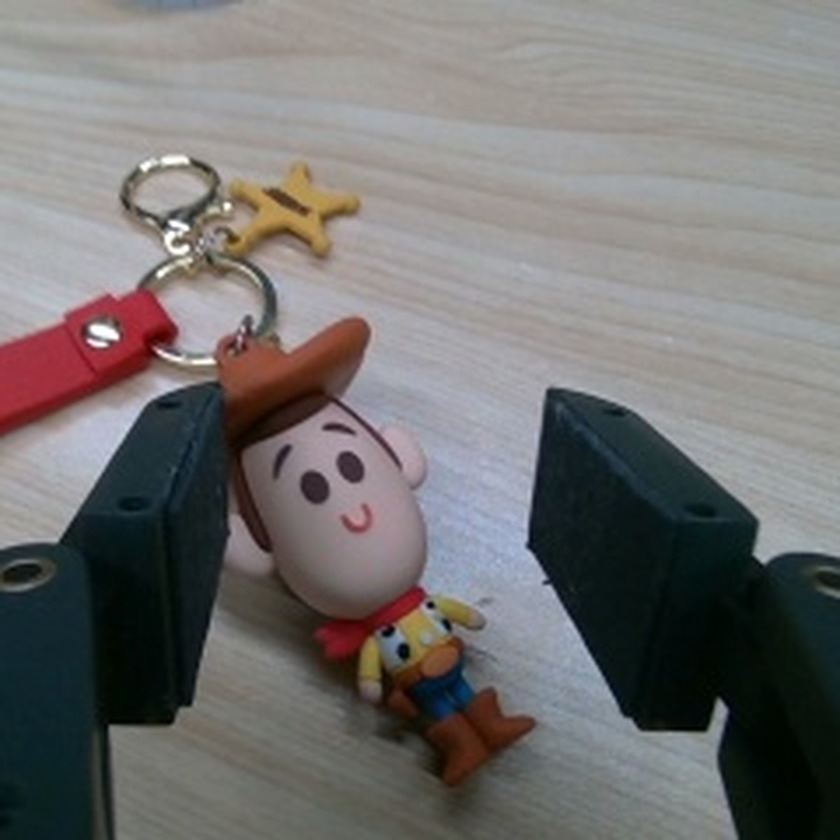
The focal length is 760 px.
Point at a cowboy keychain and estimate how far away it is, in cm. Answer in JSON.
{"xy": [323, 470], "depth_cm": 11.3}
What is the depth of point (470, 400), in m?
0.149
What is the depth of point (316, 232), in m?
0.167
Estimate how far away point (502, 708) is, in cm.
11.8
